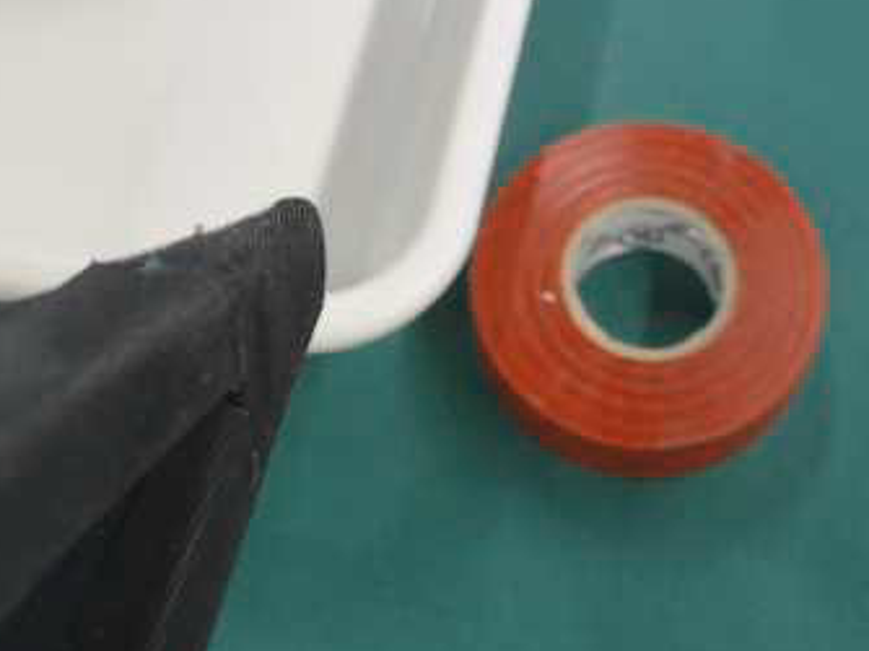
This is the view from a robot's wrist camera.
Q1. Could you tell me the width of the orange tape roll @ <626, 408>?
A1. 7.3 cm.

Q2. How far away does the orange tape roll @ <626, 408> sit from the point where this was shot?
A2. 32.8 cm.

